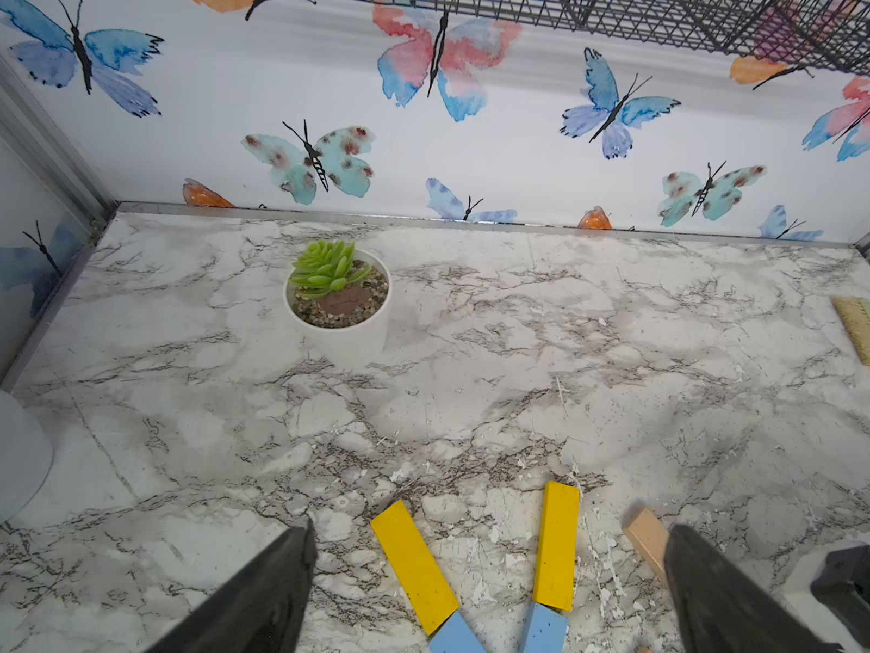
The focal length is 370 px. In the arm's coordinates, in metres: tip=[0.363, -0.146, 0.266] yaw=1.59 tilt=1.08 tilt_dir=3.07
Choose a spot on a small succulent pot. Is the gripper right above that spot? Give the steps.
Small succulent pot: at (352, 345)
Going straight down, the gripper lands at: (430, 580)
Error right in the picture ≈ -0.086 m
Error up in the picture ≈ 0.166 m
Picture right, in the arm's axes = (cos(yaw), sin(yaw)) = (cos(1.59), sin(1.59)) = (-0.019, 1.000)
Picture up, in the arm's axes = (-sin(yaw), cos(yaw)) = (-1.000, -0.019)
Move = error right × picture right + error up × picture up = -0.086 × (-0.019, 1.000) + 0.166 × (-1.000, -0.019) = (-0.164, -0.089) m
Target = tip + move = (0.363, -0.146) + (-0.164, -0.089) = (0.199, -0.235) m
Length of the move = √((-0.164)² + (-0.089)²) = 0.187 m
Lined up (within 0.02 m)? 0.187 ≥ 0.02, so no
